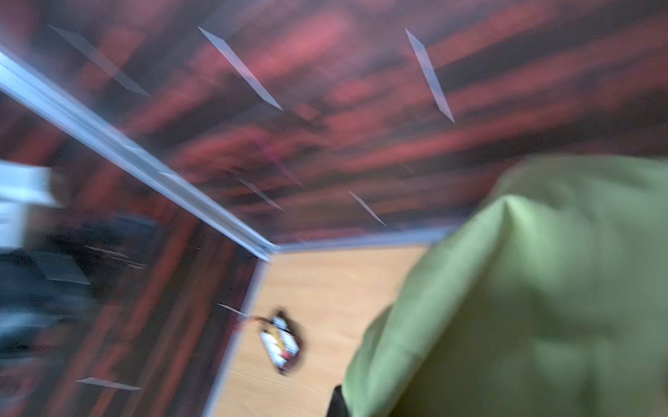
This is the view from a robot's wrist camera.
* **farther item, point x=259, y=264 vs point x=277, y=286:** Point x=259, y=264
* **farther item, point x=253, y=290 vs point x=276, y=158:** Point x=253, y=290
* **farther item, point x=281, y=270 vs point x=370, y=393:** Point x=281, y=270
